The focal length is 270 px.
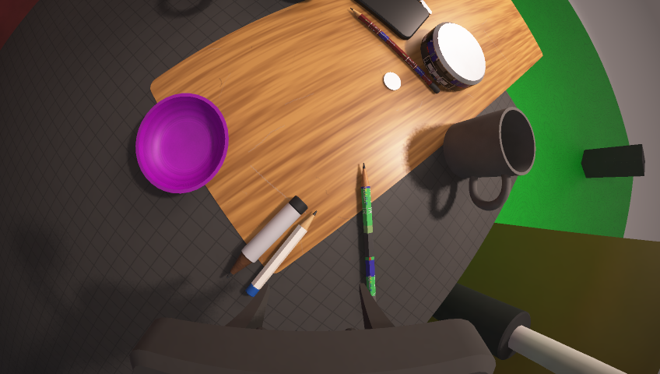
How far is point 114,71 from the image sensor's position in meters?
0.192

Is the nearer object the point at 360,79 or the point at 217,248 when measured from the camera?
the point at 217,248

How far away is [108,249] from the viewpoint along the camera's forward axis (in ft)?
0.630

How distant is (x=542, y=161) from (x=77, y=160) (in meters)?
2.276

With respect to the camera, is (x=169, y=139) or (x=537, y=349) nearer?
(x=169, y=139)

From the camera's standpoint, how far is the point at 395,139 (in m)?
0.270

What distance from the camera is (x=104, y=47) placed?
186mm

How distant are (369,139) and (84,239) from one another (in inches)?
12.31

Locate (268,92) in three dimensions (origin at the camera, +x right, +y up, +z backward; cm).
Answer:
(-5.7, 8.9, -23.6)

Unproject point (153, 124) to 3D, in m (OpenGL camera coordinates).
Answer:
(-0.155, 0.055, -0.195)

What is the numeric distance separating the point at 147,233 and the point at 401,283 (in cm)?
26.5

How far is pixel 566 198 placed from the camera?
5.405 feet

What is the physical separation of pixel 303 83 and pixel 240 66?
0.210 feet

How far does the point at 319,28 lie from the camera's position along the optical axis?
0.816 feet

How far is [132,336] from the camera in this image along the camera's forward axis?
0.194 metres

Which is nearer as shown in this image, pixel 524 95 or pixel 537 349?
pixel 537 349

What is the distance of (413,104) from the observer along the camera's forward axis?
27.7 cm
